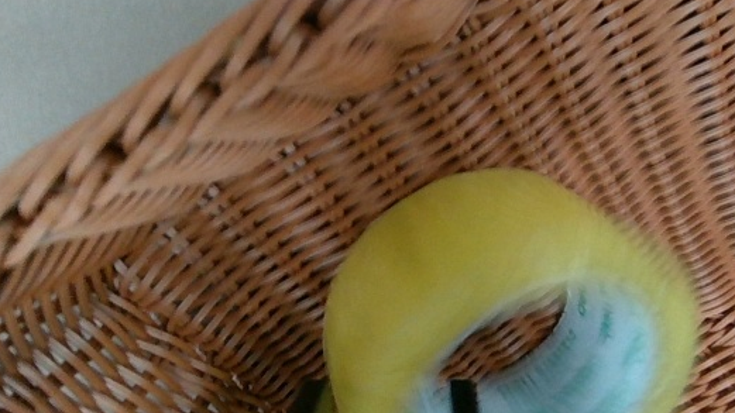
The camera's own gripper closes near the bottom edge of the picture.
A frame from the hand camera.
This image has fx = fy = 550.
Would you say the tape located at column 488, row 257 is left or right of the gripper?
Right
